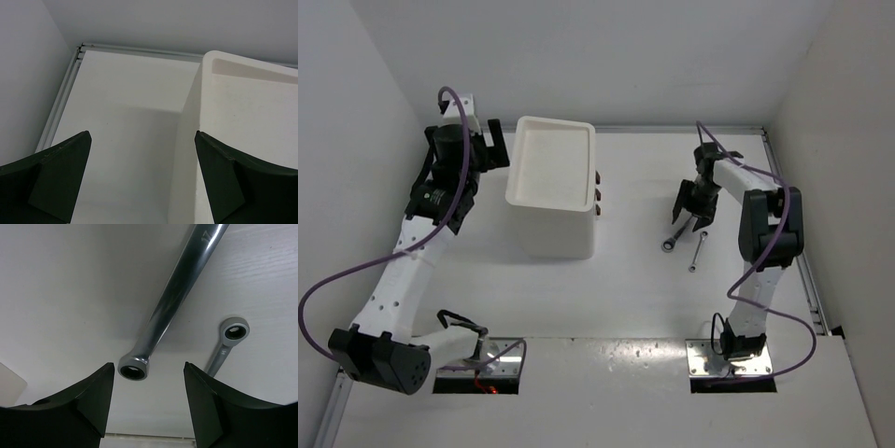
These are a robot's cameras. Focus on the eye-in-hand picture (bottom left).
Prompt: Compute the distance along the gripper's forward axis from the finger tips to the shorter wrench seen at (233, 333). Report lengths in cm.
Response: About 2.2 centimeters along the axis.

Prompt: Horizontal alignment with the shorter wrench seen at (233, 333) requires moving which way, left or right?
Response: Easy: right.

